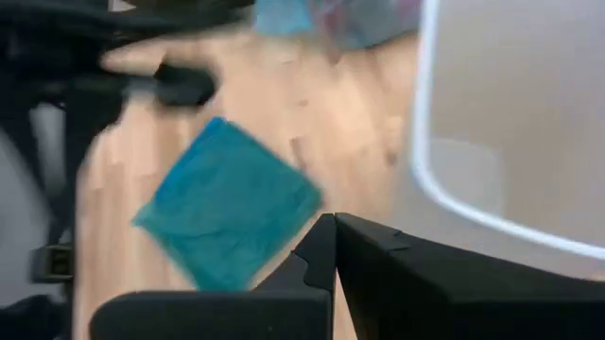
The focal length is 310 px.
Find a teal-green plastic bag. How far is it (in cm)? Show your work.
Location: (233, 203)
Edge pixels: (181, 265), (272, 154)
Size in the image = sqrt((272 - 181)^2 + (265 - 154)^2) = 144 px
Actual size ≈ 21.2 cm
Distance from the camera = focal length * actual size / size in the image = 310 * 21.2 / 144 = 45.6 cm
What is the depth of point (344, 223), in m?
0.093
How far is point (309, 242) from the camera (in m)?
0.080
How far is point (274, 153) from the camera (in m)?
0.487
